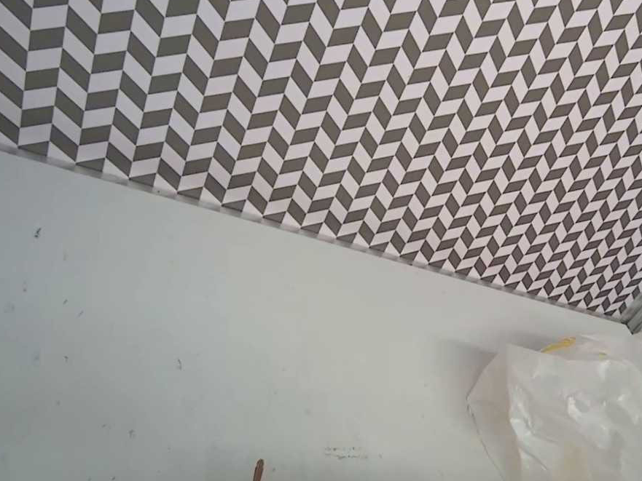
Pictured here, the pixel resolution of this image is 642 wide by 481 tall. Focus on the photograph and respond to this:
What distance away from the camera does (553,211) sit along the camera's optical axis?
26.78 inches

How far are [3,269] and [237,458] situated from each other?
23.7cm

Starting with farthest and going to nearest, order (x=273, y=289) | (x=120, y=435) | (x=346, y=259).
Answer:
(x=346, y=259), (x=273, y=289), (x=120, y=435)

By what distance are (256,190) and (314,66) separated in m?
0.161

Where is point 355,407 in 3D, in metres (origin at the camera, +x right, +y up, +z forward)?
(0.038, -0.150, 0.474)

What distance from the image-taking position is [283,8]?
50.8cm

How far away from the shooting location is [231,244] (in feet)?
1.921

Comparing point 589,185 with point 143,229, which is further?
point 589,185

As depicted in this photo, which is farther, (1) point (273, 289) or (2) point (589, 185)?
(2) point (589, 185)

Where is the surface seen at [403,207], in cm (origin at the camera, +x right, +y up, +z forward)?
(11.8, 4.0, 65.5)

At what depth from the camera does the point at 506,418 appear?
18.10 inches

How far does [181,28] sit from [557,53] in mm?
421

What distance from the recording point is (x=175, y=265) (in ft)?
1.743

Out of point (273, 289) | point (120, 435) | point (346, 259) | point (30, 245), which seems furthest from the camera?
point (346, 259)

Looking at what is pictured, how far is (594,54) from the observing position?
21.59 inches

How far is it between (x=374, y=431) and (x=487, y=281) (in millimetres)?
377

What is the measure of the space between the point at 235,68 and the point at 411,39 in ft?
0.624

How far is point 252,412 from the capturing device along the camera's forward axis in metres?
0.435

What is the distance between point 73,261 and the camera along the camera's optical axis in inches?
19.19

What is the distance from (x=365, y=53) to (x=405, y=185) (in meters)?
0.173

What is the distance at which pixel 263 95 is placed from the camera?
56.0 centimetres

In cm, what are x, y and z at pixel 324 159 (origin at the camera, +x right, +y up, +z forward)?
(1.2, 9.1, 60.8)

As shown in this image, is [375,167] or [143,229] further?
[375,167]
